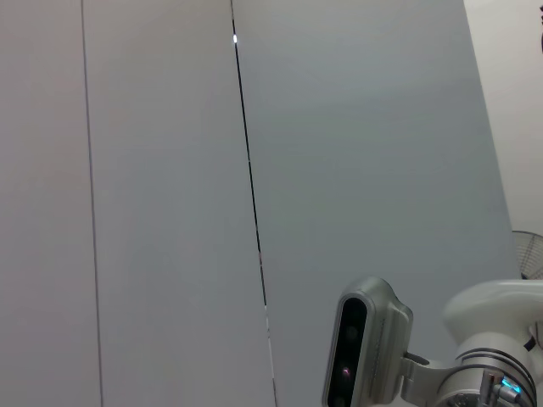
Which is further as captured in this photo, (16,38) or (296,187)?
(296,187)

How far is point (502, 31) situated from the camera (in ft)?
6.732

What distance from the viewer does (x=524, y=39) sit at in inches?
80.16

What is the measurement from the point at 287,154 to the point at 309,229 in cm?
14.1

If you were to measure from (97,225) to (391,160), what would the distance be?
0.491m

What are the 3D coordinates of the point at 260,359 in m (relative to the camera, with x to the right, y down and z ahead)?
(-0.010, 0.250, 0.839)

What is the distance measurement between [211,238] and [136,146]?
0.195 m

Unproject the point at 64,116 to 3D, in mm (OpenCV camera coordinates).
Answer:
(-209, -93, 542)

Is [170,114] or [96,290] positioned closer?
[96,290]

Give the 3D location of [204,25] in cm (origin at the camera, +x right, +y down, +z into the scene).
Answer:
(-10.6, -31.1, 89.4)

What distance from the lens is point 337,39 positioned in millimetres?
904

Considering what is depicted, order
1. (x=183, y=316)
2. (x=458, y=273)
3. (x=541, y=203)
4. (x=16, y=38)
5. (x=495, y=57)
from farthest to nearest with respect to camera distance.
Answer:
(x=541, y=203)
(x=495, y=57)
(x=458, y=273)
(x=183, y=316)
(x=16, y=38)

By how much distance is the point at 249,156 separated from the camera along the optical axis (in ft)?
3.094

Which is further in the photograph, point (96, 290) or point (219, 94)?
point (219, 94)

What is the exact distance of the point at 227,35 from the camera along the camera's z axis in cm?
98.1

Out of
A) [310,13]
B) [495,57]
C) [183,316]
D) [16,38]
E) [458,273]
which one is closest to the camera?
[16,38]

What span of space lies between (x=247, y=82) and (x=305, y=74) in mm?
114

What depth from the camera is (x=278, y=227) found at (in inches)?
35.52

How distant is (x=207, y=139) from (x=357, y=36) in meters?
0.318

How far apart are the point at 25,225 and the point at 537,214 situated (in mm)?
2530

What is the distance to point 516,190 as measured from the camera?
8.279 feet

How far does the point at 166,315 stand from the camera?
24.79 inches

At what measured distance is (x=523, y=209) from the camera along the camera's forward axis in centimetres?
251.5
